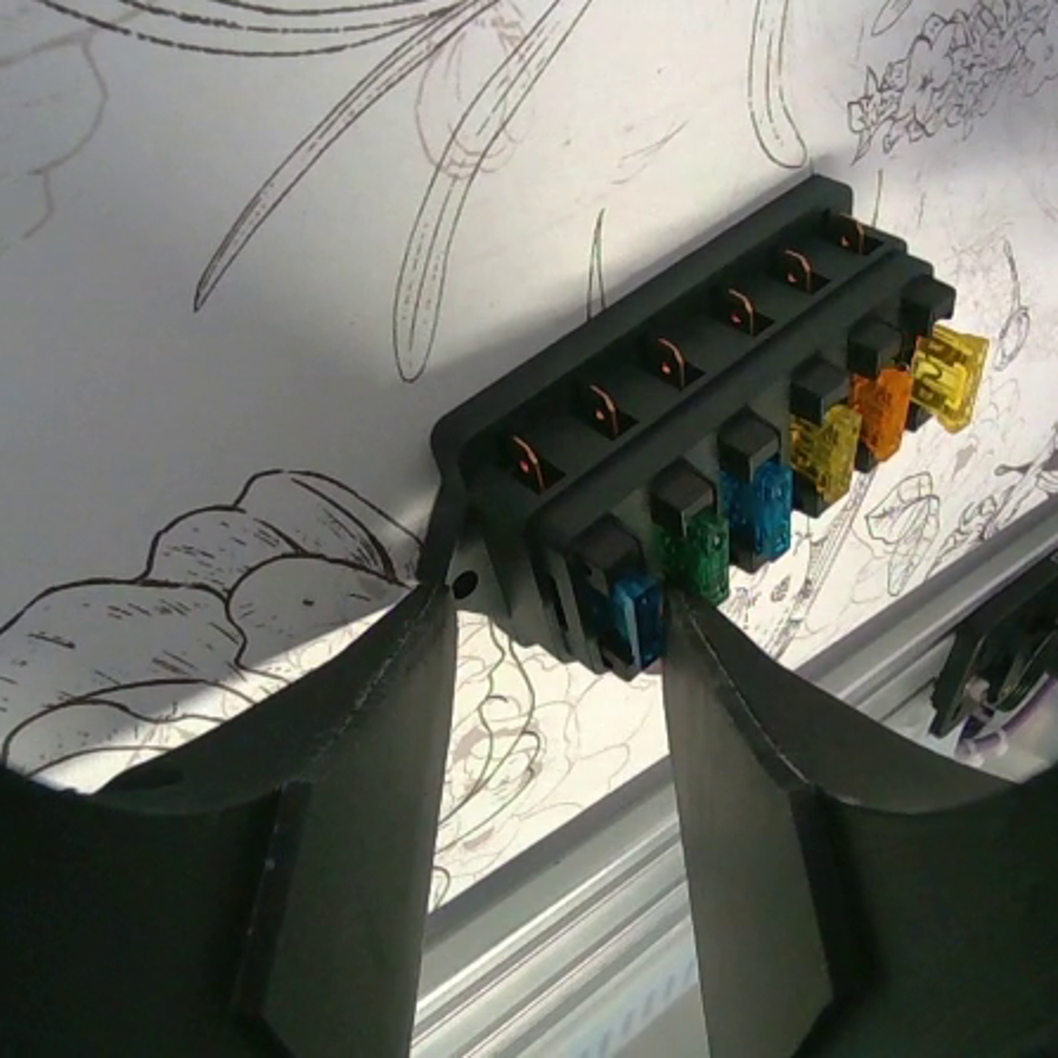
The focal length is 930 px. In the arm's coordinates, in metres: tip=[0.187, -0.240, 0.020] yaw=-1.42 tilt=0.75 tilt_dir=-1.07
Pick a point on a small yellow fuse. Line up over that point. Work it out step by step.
Small yellow fuse: at (947, 358)
Where the gripper would land: (528, 604)
Error right in the picture ≈ 0.084 m
Error up in the picture ≈ 0.022 m
Picture right, in the arm's axes = (cos(yaw), sin(yaw)) = (cos(-1.42), sin(-1.42)) = (0.150, -0.989)
Picture up, in the arm's axes = (-sin(yaw), cos(yaw)) = (0.989, 0.150)
Move = error right × picture right + error up × picture up = 0.084 × (0.150, -0.989) + 0.022 × (0.989, 0.150) = (0.034, -0.080) m
Target = tip + move = (0.187, -0.240) + (0.034, -0.080) = (0.221, -0.320) m
Length of the move = √(0.034² + (-0.080)²) = 0.087 m
Lined up already (within 0.02 m)? 0.087 ≥ 0.02, so no
